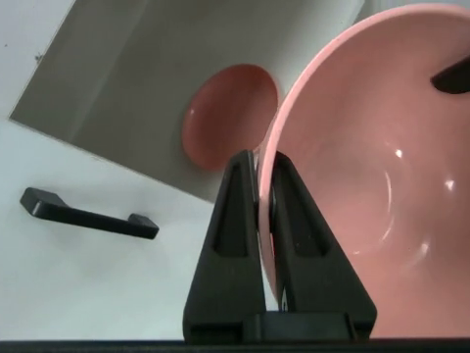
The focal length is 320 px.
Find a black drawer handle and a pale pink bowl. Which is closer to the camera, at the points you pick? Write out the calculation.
Black drawer handle: at (43, 204), depth ≈ 20.6 cm
Pale pink bowl: at (421, 161), depth ≈ 17.3 cm
Comparison: 17.3 < 20.6
Closer to the camera: pale pink bowl
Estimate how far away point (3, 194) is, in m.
0.207
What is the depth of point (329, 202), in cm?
17.2
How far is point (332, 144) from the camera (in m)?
0.167
